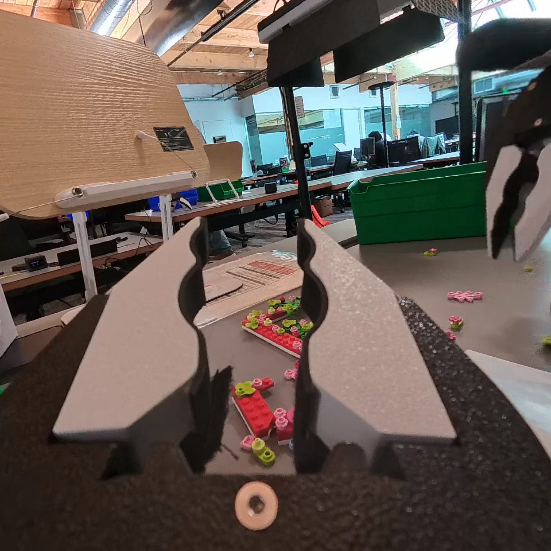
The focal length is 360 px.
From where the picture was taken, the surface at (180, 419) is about 7.1 centimeters away.
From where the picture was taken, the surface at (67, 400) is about 6.6 centimeters away.
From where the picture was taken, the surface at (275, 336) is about 33.9 centimeters away.
